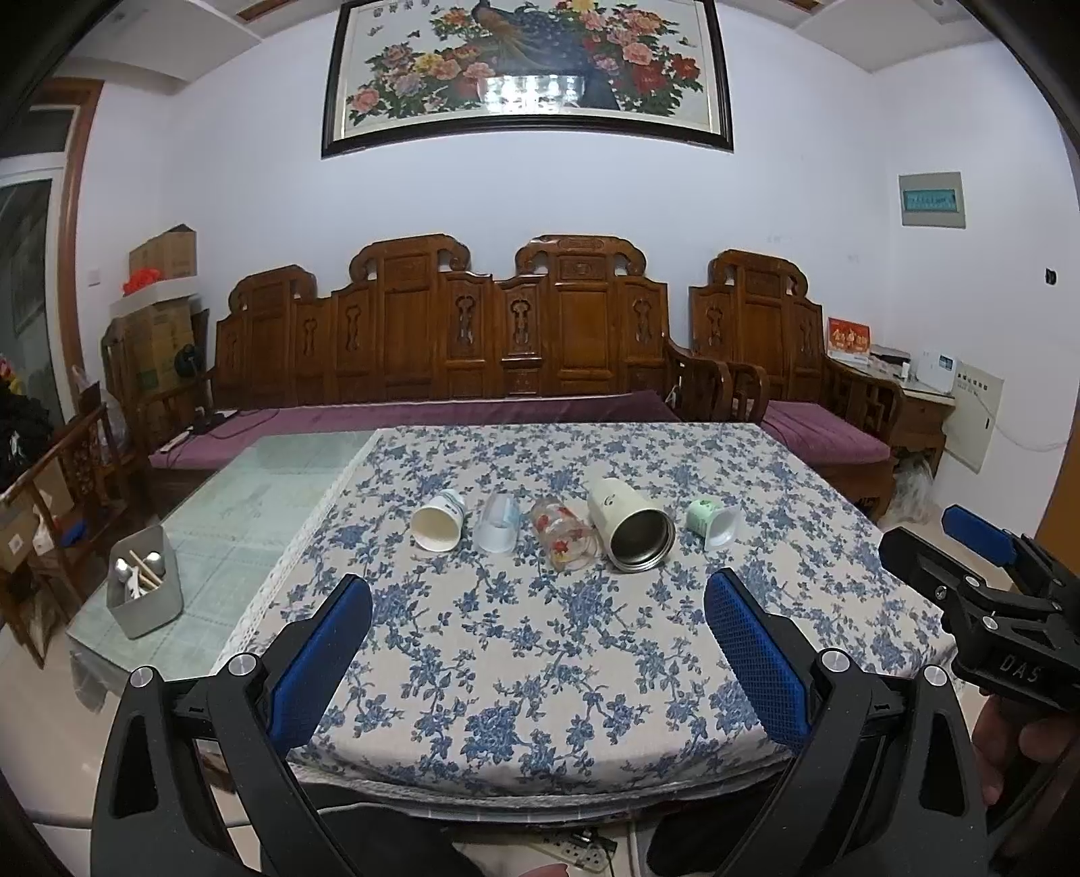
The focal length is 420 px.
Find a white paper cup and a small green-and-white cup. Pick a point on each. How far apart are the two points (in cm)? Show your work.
White paper cup: pixel (439, 521), depth ≈ 54.5 cm
Small green-and-white cup: pixel (711, 521), depth ≈ 53.3 cm
Difference in the image plane ≈ 37.2 cm
Depth difference = 54.5 - 53.3 = 1.2 cm
Distance = √(difference in the image plane² + depth difference²) = √(37.2² + 1.2²) = 37.2 cm
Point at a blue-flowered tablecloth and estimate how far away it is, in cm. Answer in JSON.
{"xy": [527, 662], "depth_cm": 38.8}
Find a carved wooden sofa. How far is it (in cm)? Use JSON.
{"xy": [472, 336], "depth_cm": 158.7}
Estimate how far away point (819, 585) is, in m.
0.455
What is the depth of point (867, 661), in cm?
32.4
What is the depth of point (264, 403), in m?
1.619
